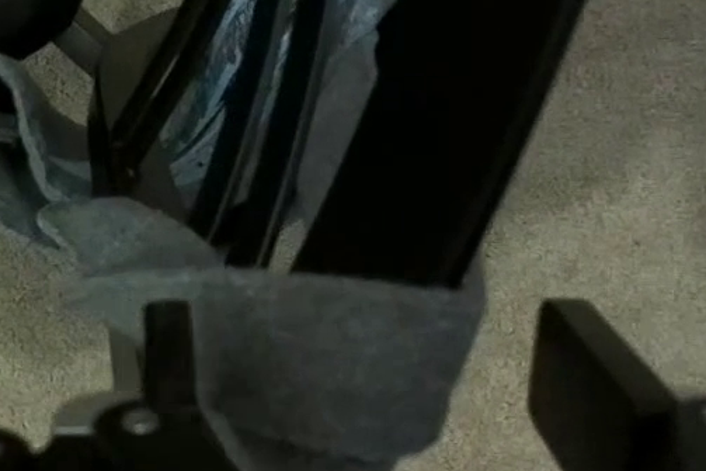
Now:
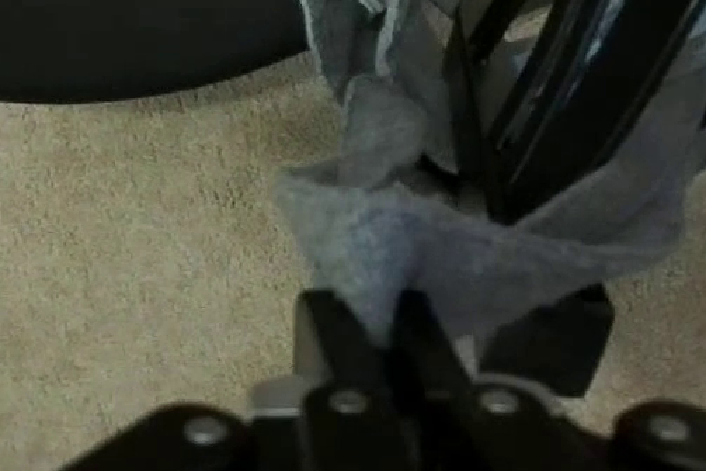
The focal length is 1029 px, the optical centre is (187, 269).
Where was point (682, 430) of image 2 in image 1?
on the gripper
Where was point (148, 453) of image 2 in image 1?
on the gripper
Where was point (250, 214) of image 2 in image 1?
out of view
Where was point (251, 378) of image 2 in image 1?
out of view
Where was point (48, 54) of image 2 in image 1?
out of view
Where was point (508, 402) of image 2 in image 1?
on the gripper
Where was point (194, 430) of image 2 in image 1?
on the gripper
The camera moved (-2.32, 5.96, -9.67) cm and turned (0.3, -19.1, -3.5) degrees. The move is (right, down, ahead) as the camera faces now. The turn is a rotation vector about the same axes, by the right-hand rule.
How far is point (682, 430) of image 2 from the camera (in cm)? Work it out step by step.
Match in image 1: it moves with the camera, so can't triangulate
Depth: about 11.9 cm
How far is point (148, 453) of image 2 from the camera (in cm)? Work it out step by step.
Match in image 1: it moves with the camera, so can't triangulate
Depth: about 11.7 cm
